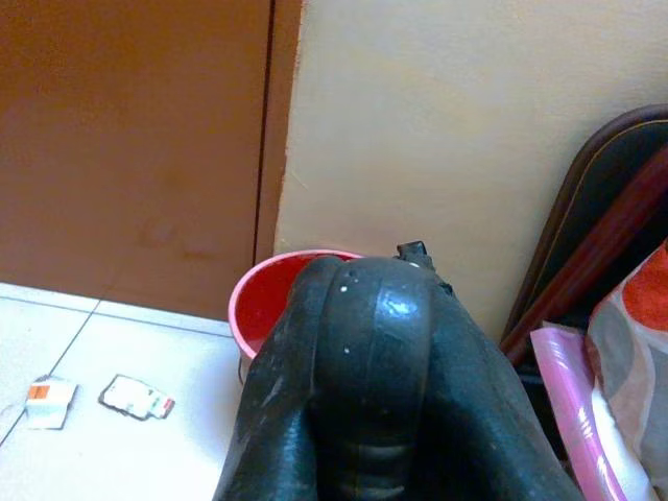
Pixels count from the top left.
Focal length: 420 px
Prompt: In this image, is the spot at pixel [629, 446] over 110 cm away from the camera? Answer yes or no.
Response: no

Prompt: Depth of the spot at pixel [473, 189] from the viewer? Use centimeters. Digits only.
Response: 66.3

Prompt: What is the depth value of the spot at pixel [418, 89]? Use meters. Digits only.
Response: 0.579

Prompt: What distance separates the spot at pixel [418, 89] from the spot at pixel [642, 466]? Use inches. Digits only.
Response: 20.7

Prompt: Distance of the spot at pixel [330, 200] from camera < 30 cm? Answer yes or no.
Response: no

